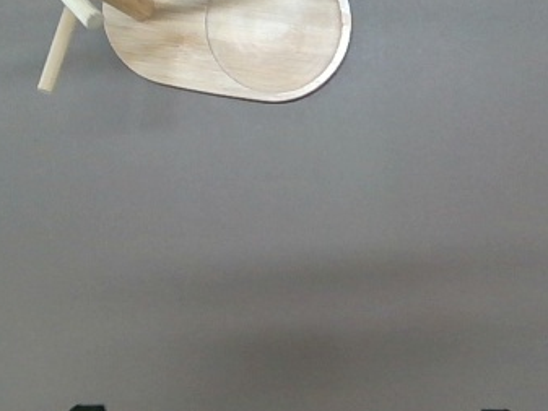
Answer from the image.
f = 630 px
Calculate the distance from pixel <399, 7> to pixel <122, 285>. I need it in mm. Tell me briefly. Answer: Roughly 357 millimetres.
Tell me the distance from the camera to pixel <122, 285>. I need it in mm. Tell me briefly. Answer: Approximately 600 millimetres.
What's the camera depth reading for pixel <39, 361>, in mm? Tell me briefly. Answer: 616 millimetres or so.
the depth at pixel <62, 299>, in mm? Tell me briefly. Answer: 607 millimetres from the camera.
Depth estimate for pixel <399, 7>, please. I need it in mm. Tell me briefly. Answer: That's 547 millimetres.
Camera distance of pixel <373, 96>, in mm? Tell me briefly. Answer: It's about 558 millimetres away.
